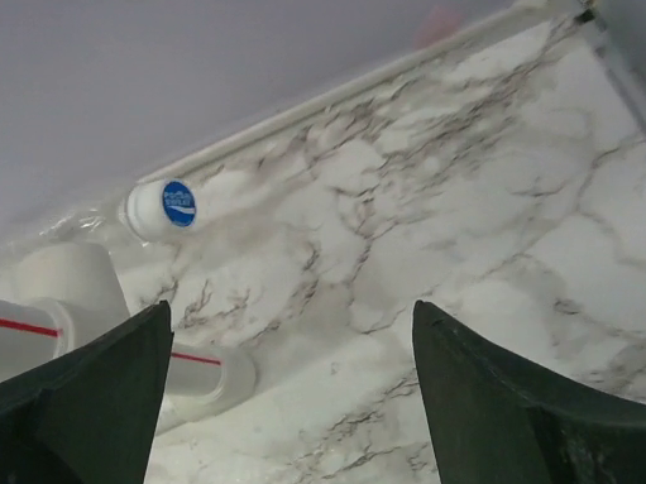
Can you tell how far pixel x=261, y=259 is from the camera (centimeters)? around 33.7 cm
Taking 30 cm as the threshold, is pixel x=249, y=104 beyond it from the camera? yes
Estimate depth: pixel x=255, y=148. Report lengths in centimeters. around 36.5 cm
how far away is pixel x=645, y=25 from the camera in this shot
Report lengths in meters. around 0.319 m
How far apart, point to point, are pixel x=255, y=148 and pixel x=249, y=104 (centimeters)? around 3.3 cm
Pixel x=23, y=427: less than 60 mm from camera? no
